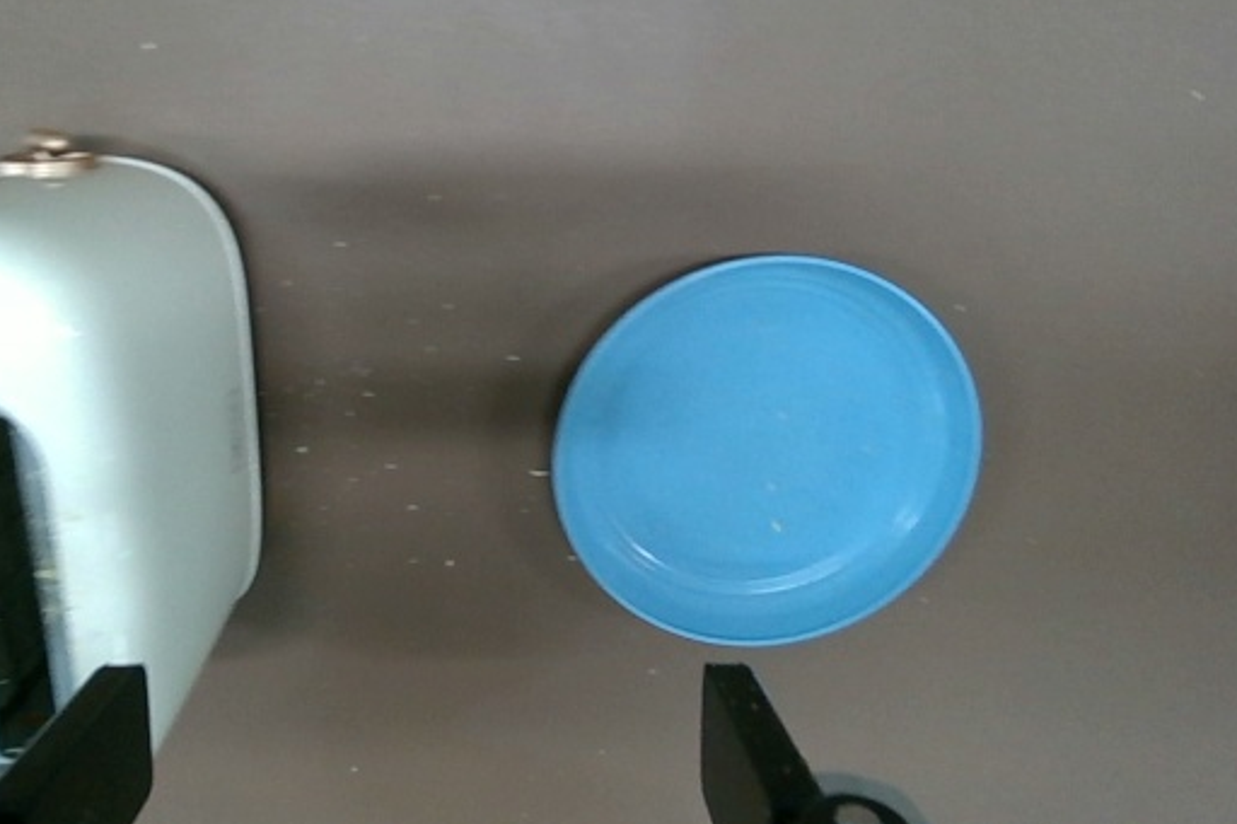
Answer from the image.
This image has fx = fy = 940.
Planning a pinch grasp: is the bare blue plate at (769, 455) narrower than the 9 cm finger gap? (yes/no) No
Determine the distance from the white toaster at (71, 368) to the bare blue plate at (769, 455). Tell me briefly. About 31.7 cm.
